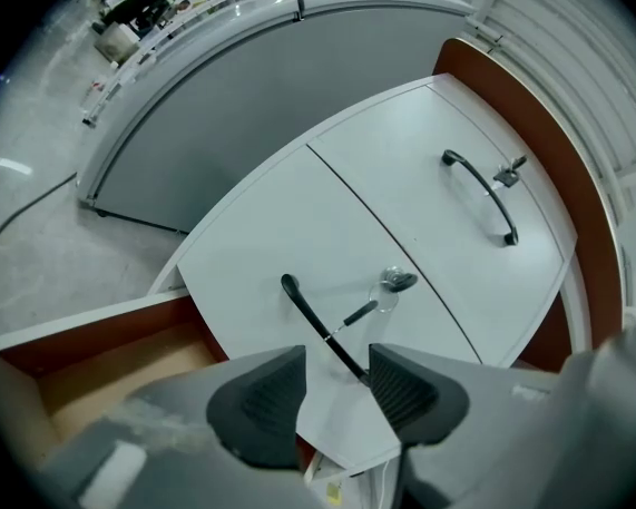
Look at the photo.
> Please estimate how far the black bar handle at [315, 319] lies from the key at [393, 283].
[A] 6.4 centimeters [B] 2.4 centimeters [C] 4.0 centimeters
[A] 6.4 centimeters
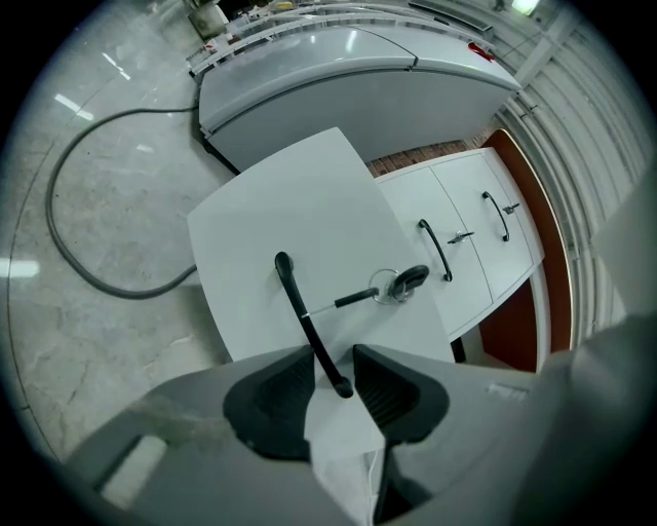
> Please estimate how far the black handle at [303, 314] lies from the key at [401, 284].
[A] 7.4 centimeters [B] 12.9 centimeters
[A] 7.4 centimeters
